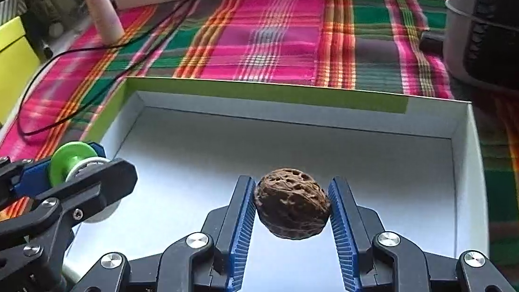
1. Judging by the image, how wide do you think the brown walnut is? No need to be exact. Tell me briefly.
The brown walnut has a width of 3 cm.
